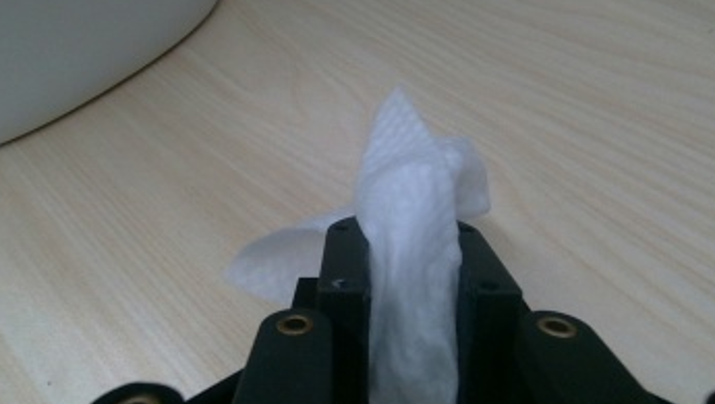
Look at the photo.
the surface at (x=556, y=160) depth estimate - 0.17 meters
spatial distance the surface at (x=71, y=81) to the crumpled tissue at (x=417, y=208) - 0.17 meters
